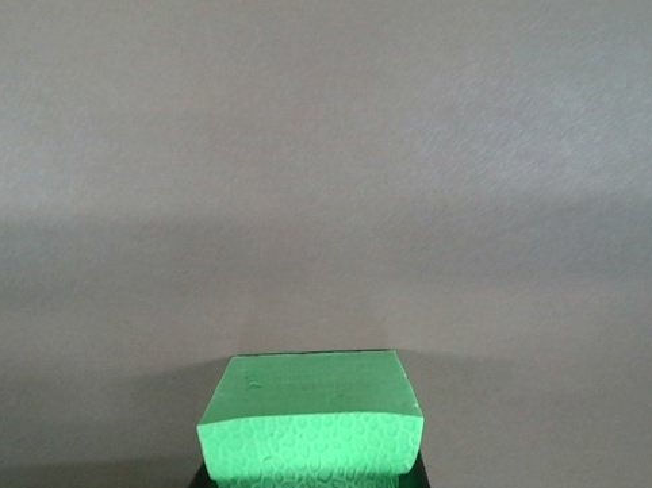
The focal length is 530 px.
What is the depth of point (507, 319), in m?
0.200
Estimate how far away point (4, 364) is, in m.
0.188
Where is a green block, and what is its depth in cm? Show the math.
Location: (310, 435)
Edge pixels: (214, 478), (397, 478)
Size in pixels = 397 - 214 = 183 px
Physical size ≈ 4.8 cm
Distance from the camera = focal length · physical size / size in pixels = 530 · 4.8 / 183 = 13.9 cm
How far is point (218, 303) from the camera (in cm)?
19.0
